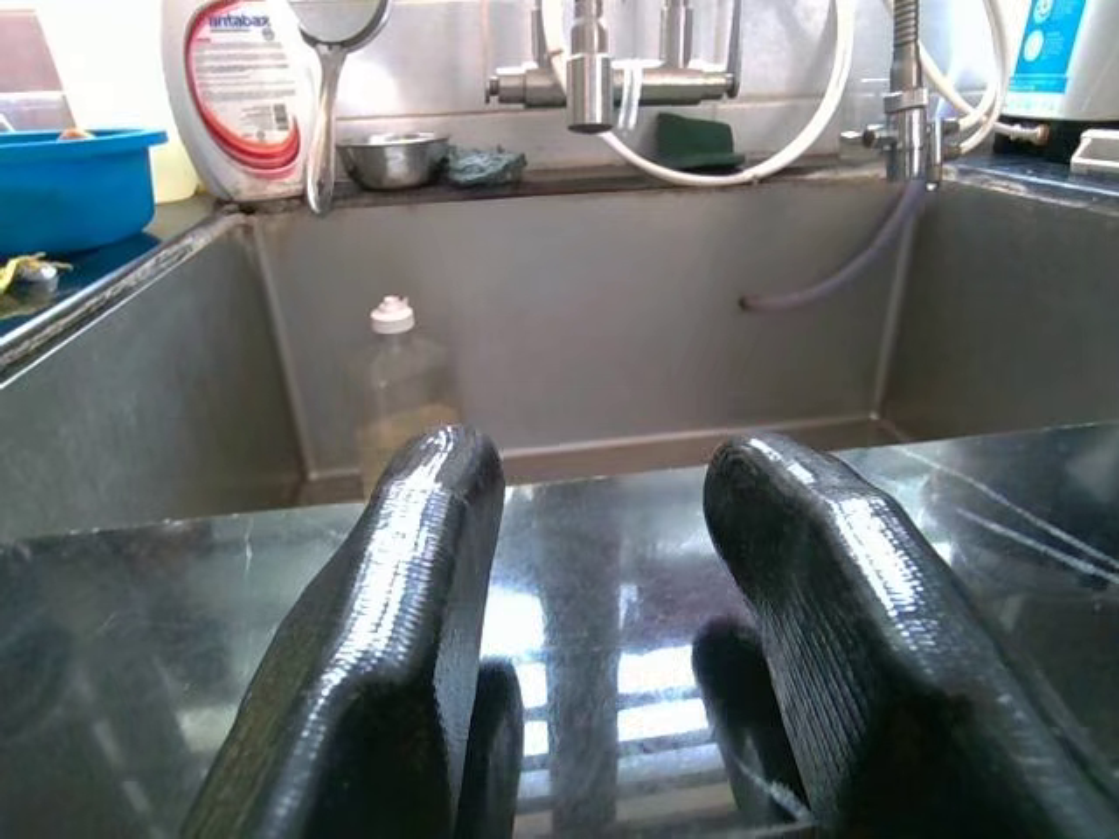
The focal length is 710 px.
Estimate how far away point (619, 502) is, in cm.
13.9
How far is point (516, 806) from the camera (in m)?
0.084
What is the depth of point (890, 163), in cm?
42.9
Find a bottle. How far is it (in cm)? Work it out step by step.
Location: (410, 401)
Endpoints: (361, 393), (455, 399)
Apparent span = √((455 - 361)² + (399 - 393)²) = 94 px
True span ≈ 6.9 cm
Distance from the camera = focal length · true span / apparent span = 710 · 6.9 / 94 = 52.1 cm
